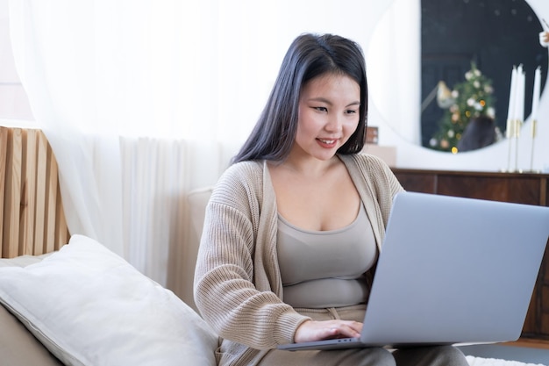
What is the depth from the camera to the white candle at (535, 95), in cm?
347.9
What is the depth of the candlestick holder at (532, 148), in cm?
341.4
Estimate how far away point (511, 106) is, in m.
3.475
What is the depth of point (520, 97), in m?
3.459
